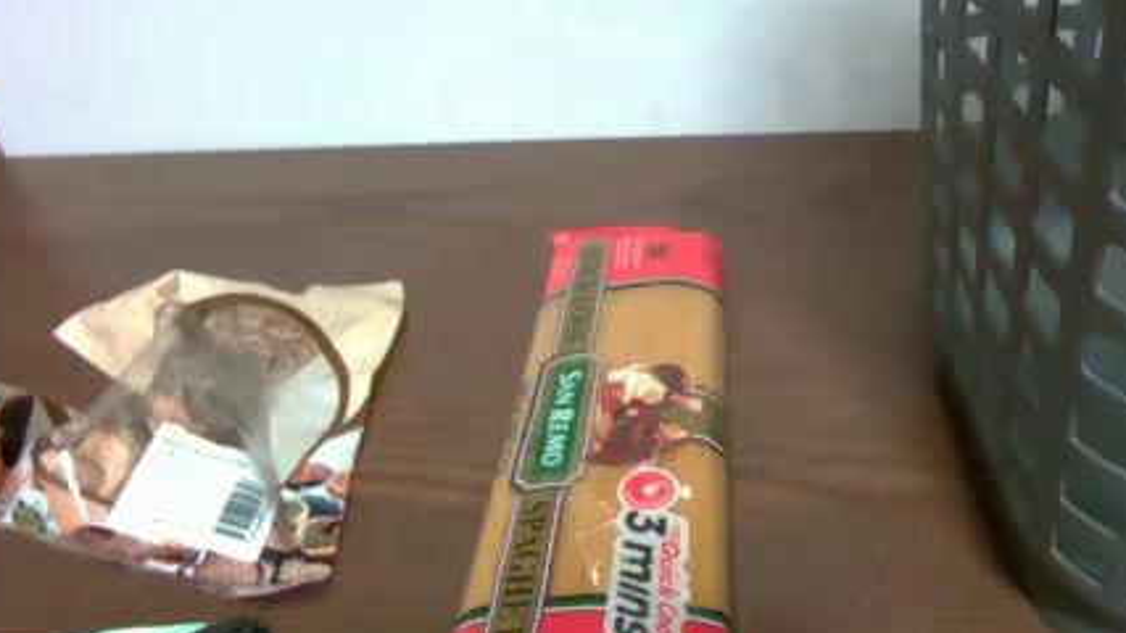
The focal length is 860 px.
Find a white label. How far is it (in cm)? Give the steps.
Location: (196, 499)
Edges: (132, 472), (266, 527)
Size in the image = sqrt((266 - 132)^2 + (527 - 472)^2) = 145 px
True size: about 5.0 cm
Depth = focal length * true size / size in the image = 860 * 5.0 / 145 = 29.7 cm
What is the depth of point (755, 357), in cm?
40.2
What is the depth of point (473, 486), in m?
0.344
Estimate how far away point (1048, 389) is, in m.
0.233
